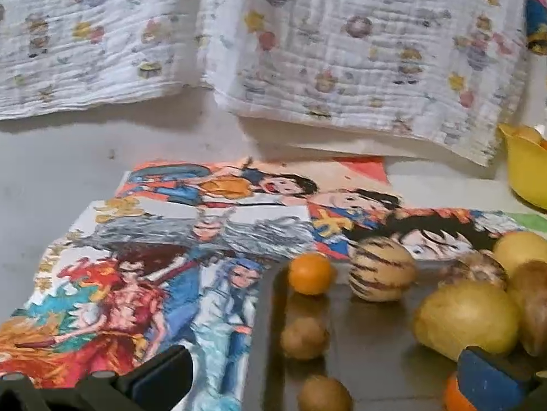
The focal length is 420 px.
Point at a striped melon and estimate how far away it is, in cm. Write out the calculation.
Pixel: (381, 269)
Edge pixels: (350, 267), (416, 272)
Size in pixels = √((416 - 350)² + (272 - 267)²) = 66 px
True size ≈ 5.1 cm
Depth = focal length × true size / size in pixels = 420 × 5.1 / 66 = 32.5 cm
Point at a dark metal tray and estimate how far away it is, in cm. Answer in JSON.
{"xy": [378, 393], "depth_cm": 23.8}
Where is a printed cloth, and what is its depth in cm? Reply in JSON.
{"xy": [237, 0], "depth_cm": 43.9}
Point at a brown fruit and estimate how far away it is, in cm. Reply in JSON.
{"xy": [540, 306], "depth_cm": 25.9}
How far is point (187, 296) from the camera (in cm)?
31.0
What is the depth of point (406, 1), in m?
0.505
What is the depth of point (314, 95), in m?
0.545
